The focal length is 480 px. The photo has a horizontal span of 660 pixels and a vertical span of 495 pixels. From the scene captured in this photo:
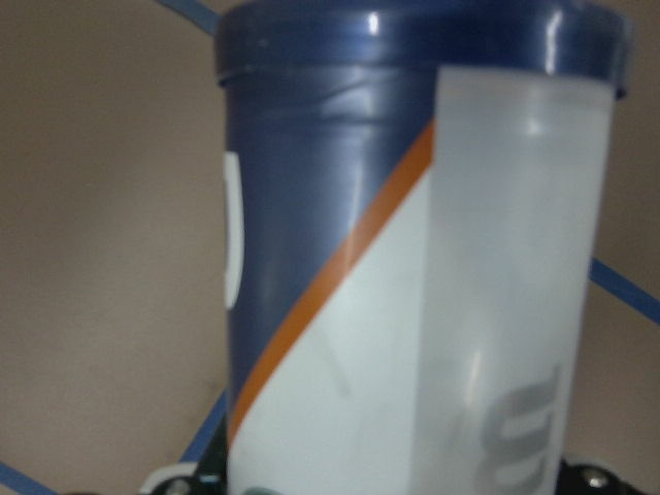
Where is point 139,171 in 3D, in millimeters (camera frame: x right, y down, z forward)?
(-88, -36, 220)

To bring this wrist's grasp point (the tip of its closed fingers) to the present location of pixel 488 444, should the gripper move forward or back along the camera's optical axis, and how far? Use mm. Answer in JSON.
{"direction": "back", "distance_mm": 65}

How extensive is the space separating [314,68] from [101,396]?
0.686ft

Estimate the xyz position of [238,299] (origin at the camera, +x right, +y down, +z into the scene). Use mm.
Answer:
(-19, 10, 99)

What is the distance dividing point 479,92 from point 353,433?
0.066m

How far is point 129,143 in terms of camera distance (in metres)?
0.219

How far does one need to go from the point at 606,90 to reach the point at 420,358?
9.3 centimetres

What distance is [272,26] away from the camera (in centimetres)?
8.4

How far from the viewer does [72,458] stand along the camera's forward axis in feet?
0.761

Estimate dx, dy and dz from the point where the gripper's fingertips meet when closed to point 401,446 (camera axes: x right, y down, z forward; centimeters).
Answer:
(0.1, -2.0, -7.0)

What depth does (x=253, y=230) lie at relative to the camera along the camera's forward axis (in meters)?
0.093

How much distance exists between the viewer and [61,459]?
23.2cm

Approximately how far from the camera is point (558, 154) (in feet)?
0.321

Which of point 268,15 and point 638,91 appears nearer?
point 268,15

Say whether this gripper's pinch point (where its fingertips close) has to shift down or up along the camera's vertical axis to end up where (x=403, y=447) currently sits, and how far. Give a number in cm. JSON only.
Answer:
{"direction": "up", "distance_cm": 2.0}

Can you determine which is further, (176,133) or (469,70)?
(176,133)

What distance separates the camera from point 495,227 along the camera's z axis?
8.7cm

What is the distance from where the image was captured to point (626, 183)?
231 millimetres

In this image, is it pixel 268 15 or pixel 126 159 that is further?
pixel 126 159

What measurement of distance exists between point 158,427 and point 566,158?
21.5 centimetres

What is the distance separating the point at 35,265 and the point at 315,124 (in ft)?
0.643

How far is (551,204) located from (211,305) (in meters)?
0.167

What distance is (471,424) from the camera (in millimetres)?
93

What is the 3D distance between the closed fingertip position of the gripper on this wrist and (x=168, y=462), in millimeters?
127

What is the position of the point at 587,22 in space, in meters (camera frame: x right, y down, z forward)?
(0.054, -0.048, 0.101)
